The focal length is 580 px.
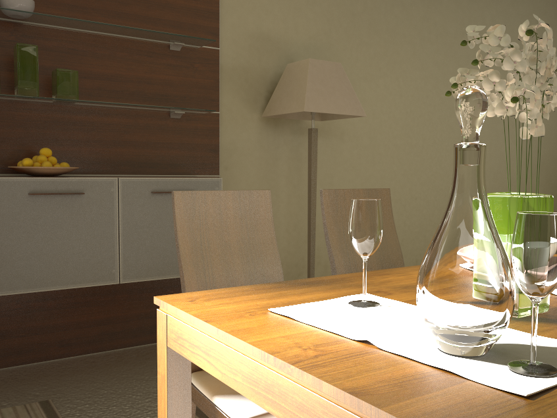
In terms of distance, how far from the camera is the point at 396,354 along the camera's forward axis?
3.07 feet

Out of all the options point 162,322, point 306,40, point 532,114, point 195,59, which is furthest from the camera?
point 306,40

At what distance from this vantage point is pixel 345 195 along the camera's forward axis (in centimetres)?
220

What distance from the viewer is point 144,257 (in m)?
3.22

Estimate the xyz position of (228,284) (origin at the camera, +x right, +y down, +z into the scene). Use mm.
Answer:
(-156, 239, 1845)

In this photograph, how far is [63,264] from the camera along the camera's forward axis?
118 inches

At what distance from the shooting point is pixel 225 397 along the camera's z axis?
1.57m

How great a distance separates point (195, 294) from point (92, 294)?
2.24 m

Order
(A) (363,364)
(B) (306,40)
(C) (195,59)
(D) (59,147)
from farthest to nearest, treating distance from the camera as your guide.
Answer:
(B) (306,40) > (C) (195,59) > (D) (59,147) > (A) (363,364)

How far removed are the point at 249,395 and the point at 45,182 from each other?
2.25m

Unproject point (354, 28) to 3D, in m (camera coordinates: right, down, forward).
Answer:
(0.57, -1.36, 4.40)

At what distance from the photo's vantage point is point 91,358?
336 centimetres

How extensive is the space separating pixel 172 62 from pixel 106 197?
1010 millimetres

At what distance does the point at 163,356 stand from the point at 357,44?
3.58 metres

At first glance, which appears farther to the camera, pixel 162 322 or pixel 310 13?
pixel 310 13

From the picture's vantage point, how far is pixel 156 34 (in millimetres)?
3319

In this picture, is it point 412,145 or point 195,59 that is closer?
point 195,59

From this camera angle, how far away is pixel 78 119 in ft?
10.9

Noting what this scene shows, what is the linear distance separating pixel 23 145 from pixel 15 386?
49.1 inches

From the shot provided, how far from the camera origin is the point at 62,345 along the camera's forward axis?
11.0 ft

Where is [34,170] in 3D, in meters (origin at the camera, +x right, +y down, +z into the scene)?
(-1.20, -0.19, 2.92)

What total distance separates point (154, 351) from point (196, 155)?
48.5 inches

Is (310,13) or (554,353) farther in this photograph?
(310,13)
